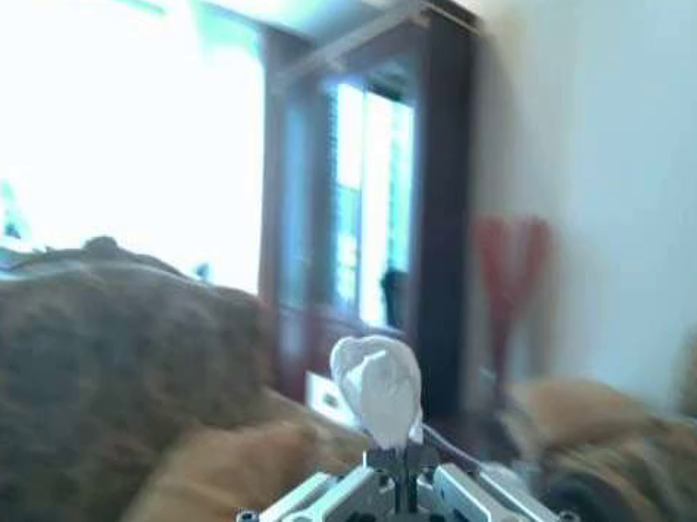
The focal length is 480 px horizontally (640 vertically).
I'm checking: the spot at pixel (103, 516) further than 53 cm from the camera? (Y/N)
Y.

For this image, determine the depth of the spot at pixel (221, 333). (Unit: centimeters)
153.8

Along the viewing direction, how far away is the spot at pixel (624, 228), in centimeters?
196.6

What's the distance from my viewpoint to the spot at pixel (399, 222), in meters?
2.588

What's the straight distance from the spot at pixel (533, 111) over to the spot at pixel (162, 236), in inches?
99.6

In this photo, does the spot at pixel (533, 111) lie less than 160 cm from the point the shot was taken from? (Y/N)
N.

